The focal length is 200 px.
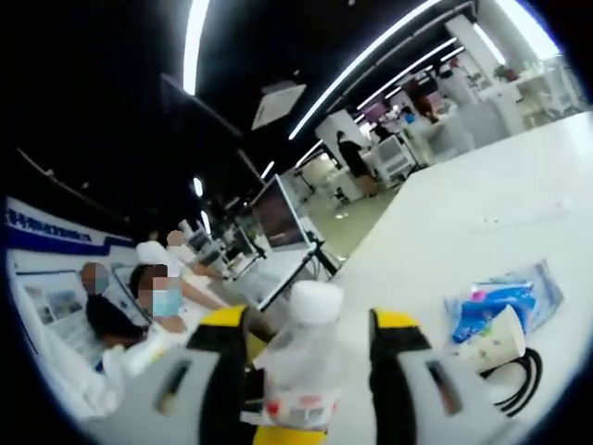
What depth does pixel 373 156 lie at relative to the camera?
2.67 m

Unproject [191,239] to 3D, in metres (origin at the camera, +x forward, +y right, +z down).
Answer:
(4.041, -2.716, 0.353)

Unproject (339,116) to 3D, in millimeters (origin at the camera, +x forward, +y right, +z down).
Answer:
(5325, 1067, -3392)

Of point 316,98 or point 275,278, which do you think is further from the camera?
point 316,98

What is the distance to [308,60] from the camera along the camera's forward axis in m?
2.29

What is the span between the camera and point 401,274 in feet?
1.42

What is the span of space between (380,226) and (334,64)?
3692mm

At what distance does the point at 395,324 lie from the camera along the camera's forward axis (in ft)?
0.26

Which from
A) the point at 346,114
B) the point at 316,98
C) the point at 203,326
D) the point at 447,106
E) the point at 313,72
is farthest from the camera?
the point at 346,114

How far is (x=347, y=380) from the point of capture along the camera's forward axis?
0.872 ft

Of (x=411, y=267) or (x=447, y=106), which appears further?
(x=447, y=106)

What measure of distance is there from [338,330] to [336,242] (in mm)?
2742

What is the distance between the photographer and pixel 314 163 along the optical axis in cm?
536.5

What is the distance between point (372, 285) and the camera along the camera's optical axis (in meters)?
0.48

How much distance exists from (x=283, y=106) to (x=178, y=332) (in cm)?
347.6

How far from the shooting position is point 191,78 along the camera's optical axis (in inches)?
47.40

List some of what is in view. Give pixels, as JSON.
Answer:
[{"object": "blue packet", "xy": [506, 298]}, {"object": "paper cup", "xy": [489, 338]}, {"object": "black cable", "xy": [527, 378]}]

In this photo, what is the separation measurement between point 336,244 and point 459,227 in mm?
2689
